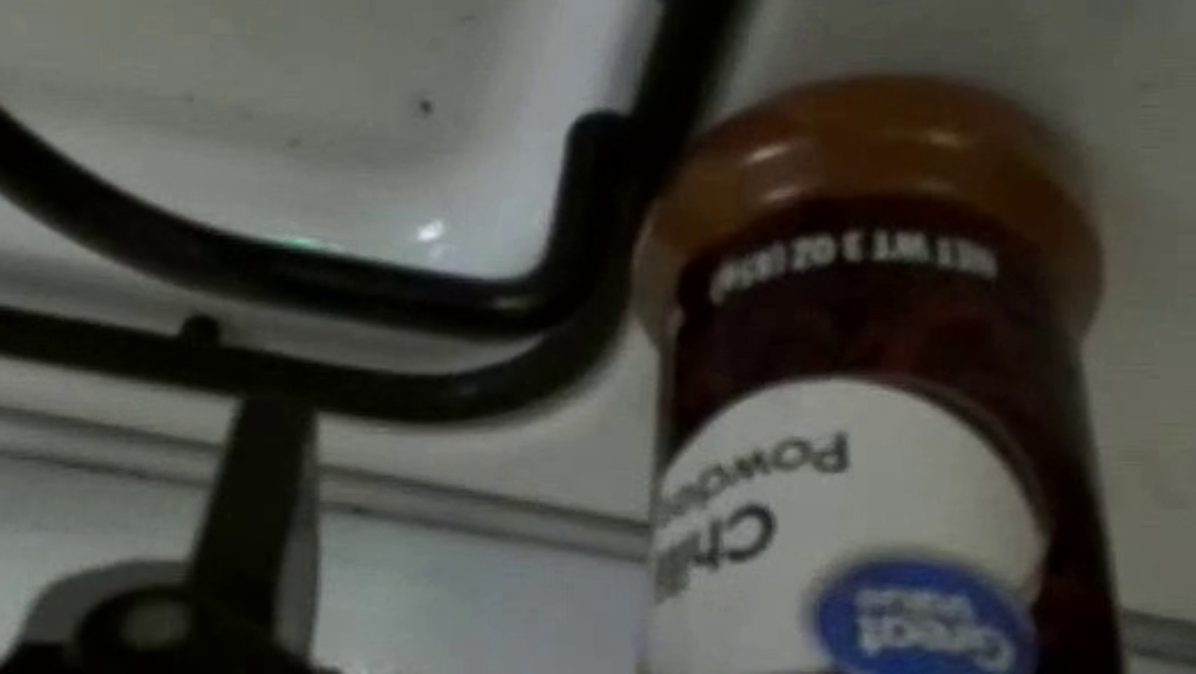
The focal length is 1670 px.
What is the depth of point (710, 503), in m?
0.150
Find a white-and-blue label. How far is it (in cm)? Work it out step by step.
Position in the image: (920, 629)
Endpoints: (813, 628), (1030, 628)
Size in the image = 1030 - 813 = 217 px
True size ≈ 1.7 cm
Depth = focal length · true size / size in the image = 1670 · 1.7 / 217 = 13.1 cm
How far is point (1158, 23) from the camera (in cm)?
16.9
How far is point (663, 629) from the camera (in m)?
0.147
